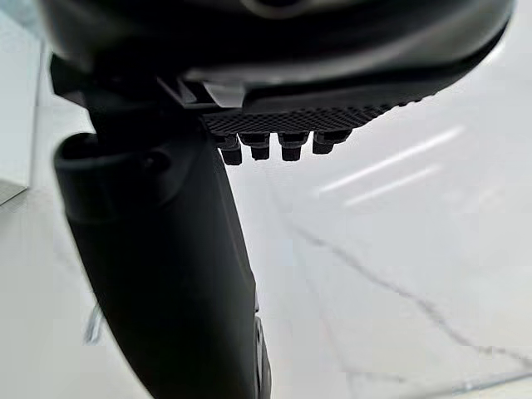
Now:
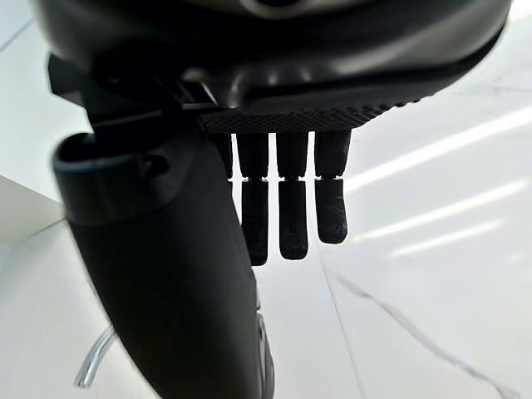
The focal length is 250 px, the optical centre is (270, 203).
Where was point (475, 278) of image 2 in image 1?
[393, 236]
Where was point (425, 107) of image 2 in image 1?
hidden
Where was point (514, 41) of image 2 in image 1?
hidden
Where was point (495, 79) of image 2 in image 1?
hidden
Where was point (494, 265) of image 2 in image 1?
[406, 225]
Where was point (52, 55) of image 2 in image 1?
on the gripper
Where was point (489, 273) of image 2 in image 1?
[403, 231]
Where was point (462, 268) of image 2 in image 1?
[384, 228]
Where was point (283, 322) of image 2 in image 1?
hidden
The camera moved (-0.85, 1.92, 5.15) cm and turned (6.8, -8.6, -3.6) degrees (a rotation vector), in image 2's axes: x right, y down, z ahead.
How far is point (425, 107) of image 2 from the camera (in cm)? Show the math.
In image 1: hidden, so can't triangulate
Depth by eye ≈ 49.9 cm
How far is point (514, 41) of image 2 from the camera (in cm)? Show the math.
In image 1: hidden, so can't triangulate
Depth by eye ≈ 49.7 cm
